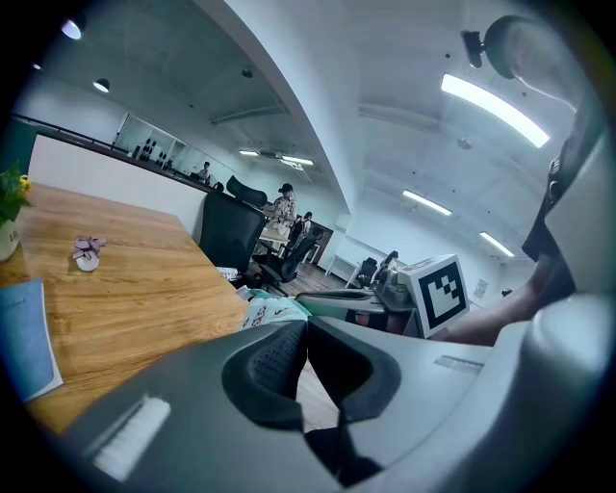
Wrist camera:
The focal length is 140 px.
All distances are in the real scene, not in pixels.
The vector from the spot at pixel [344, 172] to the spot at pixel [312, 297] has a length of 3.0 m.
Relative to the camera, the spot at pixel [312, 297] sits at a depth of 0.2 m.
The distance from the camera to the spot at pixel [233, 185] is 0.9 m.
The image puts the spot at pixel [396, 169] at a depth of 2.9 m.
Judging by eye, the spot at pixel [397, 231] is 3.9 m from the camera.
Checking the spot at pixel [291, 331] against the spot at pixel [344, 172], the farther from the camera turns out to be the spot at pixel [344, 172].
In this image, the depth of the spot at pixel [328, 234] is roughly 4.5 m.
